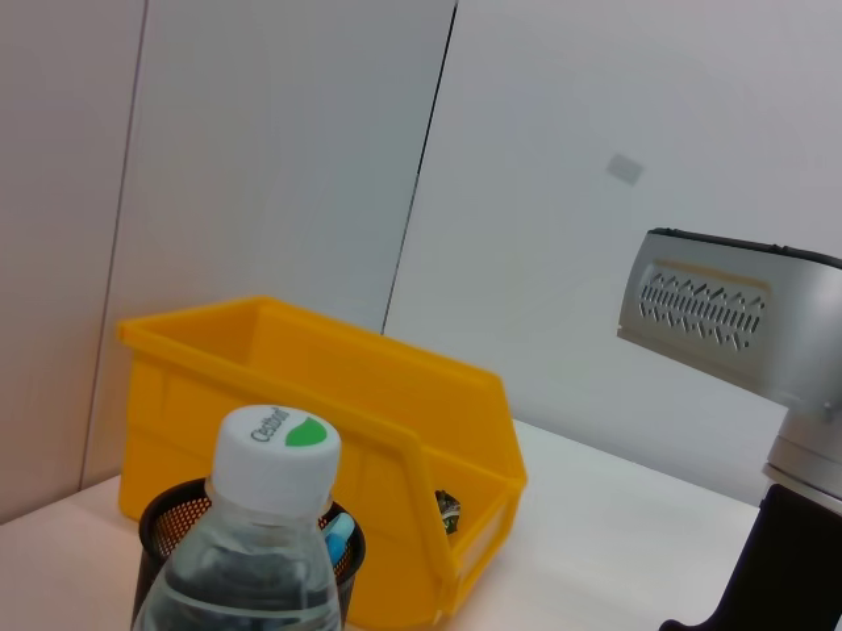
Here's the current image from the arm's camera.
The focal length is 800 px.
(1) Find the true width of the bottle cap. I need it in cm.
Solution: 3.1 cm
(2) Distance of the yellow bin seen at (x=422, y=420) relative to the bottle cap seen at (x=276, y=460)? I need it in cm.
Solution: 33.5 cm
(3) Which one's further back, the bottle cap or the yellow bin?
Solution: the yellow bin
